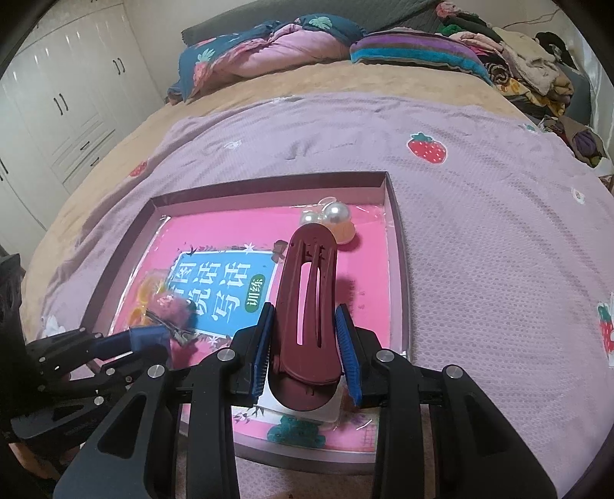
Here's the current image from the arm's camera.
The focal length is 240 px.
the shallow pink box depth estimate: 181 mm.
